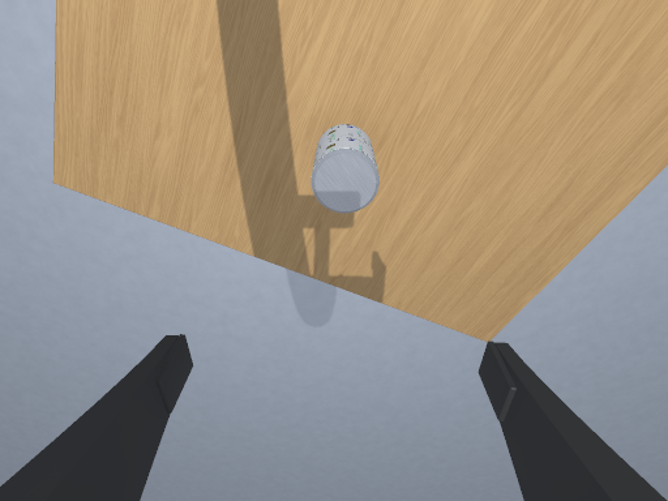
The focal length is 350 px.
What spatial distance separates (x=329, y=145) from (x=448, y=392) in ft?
6.882

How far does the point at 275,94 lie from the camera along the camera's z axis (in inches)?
17.12

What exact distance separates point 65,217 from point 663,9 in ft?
6.177

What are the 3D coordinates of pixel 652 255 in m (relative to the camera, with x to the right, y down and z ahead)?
(1.409, 0.020, 1.565)

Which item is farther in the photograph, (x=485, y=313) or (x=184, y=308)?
(x=184, y=308)

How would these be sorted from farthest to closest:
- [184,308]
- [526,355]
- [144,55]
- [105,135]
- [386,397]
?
[386,397]
[526,355]
[184,308]
[105,135]
[144,55]

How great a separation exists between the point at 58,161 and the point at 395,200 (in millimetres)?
471

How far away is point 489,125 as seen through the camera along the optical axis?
1.479 ft

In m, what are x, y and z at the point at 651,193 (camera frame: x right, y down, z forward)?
(1.263, -0.226, 1.408)

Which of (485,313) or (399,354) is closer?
(485,313)

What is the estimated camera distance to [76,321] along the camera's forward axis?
6.078ft

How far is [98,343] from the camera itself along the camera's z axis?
6.373 ft

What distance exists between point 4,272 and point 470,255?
210.5cm

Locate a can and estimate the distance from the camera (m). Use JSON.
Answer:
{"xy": [345, 170], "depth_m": 0.372}

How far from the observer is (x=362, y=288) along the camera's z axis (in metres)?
0.600

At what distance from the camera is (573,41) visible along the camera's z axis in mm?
399

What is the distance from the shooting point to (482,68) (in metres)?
0.415

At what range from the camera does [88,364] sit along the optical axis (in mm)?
2040
